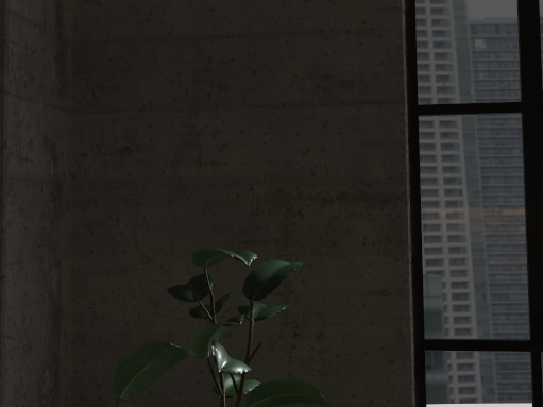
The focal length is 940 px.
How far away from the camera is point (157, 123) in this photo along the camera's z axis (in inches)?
102

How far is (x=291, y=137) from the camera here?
253 cm

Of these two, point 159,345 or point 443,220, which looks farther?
point 443,220

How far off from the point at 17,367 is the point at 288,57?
3.46 feet

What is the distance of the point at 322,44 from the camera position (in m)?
2.52

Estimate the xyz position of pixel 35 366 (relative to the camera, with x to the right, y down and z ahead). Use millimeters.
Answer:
(-588, 404, 2366)

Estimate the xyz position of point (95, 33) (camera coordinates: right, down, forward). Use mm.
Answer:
(-496, -477, 2608)

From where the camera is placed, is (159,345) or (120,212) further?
(120,212)

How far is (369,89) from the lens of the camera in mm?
2505

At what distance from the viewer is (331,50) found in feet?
8.27

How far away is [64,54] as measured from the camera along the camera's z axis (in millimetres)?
2561

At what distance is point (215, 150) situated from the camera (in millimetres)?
2559

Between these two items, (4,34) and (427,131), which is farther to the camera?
(427,131)

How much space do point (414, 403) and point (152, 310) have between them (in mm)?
732

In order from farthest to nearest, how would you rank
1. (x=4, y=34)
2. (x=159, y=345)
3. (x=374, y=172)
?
(x=374, y=172), (x=4, y=34), (x=159, y=345)

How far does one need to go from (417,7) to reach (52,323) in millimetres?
1293

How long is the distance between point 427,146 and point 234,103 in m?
0.54

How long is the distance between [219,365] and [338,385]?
788 millimetres

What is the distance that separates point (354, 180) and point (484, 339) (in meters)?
0.54

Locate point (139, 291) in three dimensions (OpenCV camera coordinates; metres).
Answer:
(-0.36, 0.24, 2.58)

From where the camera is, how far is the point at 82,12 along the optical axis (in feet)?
8.58

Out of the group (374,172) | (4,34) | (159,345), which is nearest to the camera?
(159,345)

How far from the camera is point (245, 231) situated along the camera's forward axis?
8.35 feet
